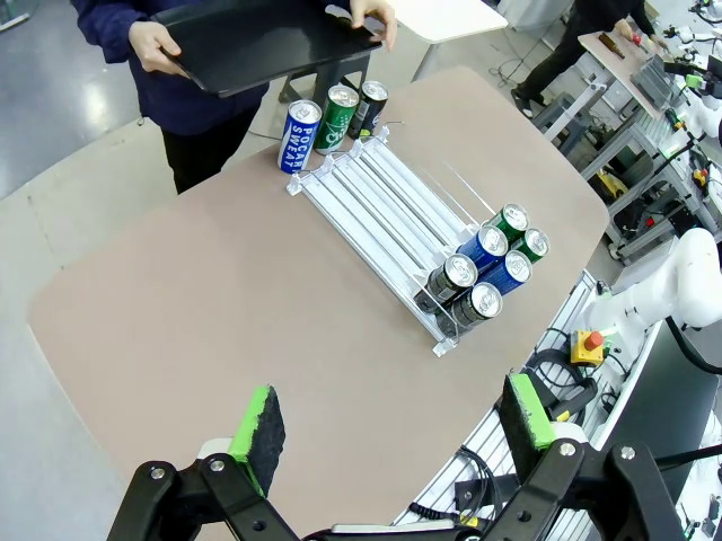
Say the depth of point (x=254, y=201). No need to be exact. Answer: The depth is 0.65 metres.
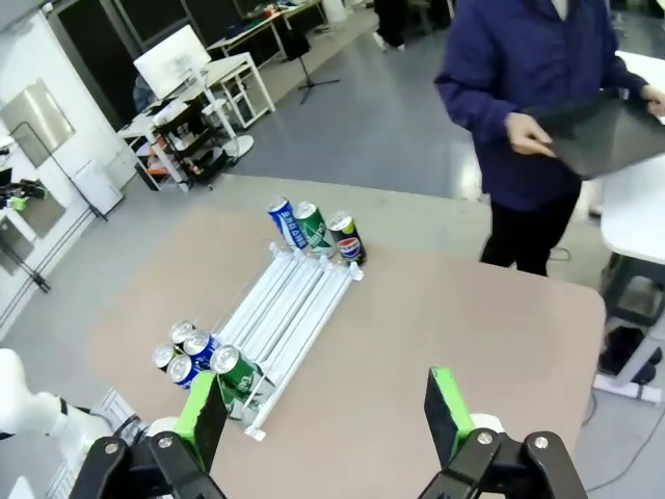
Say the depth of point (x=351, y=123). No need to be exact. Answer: The depth is 3.02 metres.
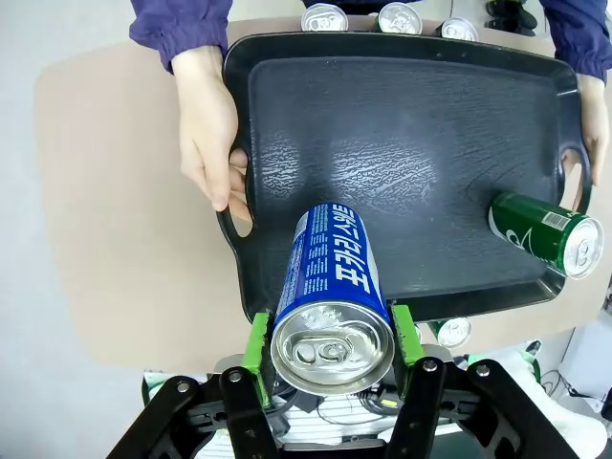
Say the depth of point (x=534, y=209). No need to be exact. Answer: The depth is 0.27 metres.
